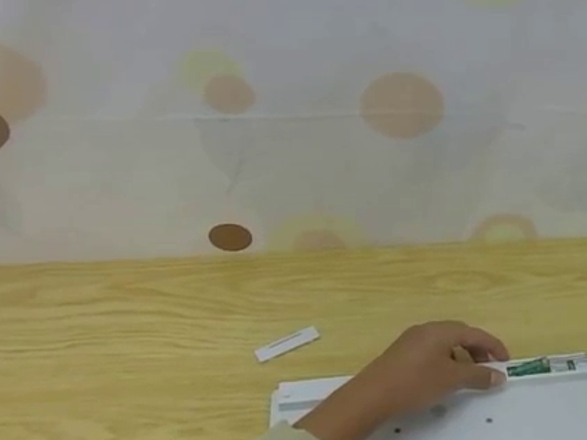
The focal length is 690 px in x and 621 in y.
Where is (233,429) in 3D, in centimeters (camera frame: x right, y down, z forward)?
(-4.6, 19.3, 59.2)

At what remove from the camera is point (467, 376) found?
55.1cm

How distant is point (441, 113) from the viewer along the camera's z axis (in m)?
0.617

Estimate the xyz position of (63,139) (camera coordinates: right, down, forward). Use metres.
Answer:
(-0.195, -0.078, 0.668)

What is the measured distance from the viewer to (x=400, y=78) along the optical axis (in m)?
0.597

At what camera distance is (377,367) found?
0.516 metres

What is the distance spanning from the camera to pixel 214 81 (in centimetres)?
61.8

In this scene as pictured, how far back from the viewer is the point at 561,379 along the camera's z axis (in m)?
0.549

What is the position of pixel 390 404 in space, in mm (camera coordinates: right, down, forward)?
(72, 153, 506)

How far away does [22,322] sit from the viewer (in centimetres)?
72.5

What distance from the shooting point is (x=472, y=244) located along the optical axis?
28.41 inches

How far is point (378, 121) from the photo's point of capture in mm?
632
